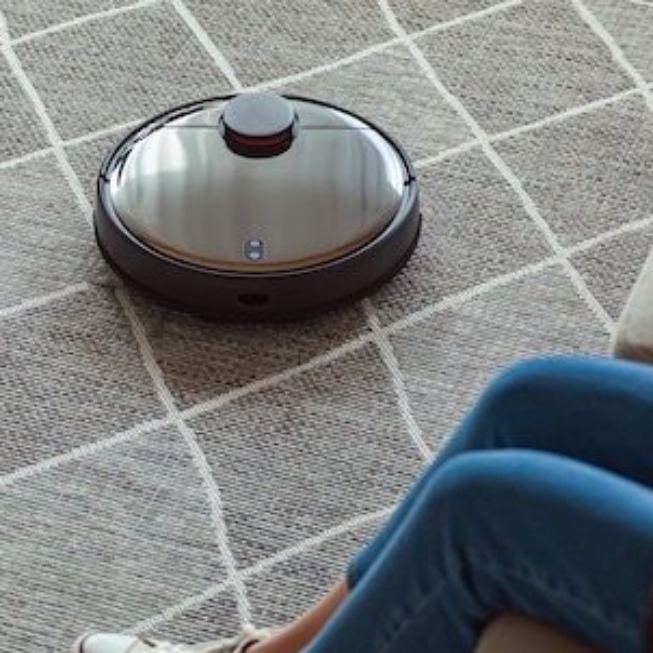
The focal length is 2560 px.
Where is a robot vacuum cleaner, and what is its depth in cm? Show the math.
Position in the image: (256, 206)
Edges: (96, 210), (416, 206)
Apparent span = sqrt((416 - 96)^2 + (210 - 206)^2) = 320 px
Real span: about 34.1 cm
Depth = focal length * real span / apparent span = 2560 * 34.1 / 320 = 272.8 cm
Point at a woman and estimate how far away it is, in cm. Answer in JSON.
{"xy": [487, 558], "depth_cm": 192.1}
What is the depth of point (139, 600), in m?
2.454
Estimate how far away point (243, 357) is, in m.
2.707
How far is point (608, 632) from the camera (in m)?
1.889
